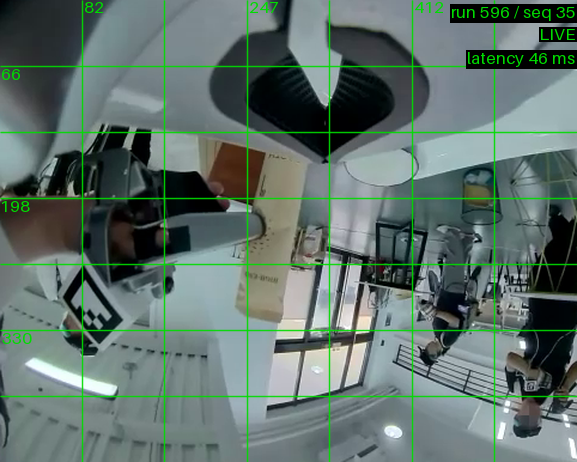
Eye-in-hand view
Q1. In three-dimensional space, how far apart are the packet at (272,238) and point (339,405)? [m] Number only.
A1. 6.26

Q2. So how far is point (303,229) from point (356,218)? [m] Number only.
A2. 1.26

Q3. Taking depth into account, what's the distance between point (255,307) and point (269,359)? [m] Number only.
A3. 4.08

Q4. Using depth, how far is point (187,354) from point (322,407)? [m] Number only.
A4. 3.80

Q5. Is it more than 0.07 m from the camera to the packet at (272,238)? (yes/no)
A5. yes

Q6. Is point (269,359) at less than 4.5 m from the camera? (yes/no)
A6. yes

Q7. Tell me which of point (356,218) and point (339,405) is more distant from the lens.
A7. point (339,405)

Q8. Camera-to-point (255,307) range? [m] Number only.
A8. 0.16

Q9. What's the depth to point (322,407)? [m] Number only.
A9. 3.53

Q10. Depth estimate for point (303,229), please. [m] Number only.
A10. 3.23

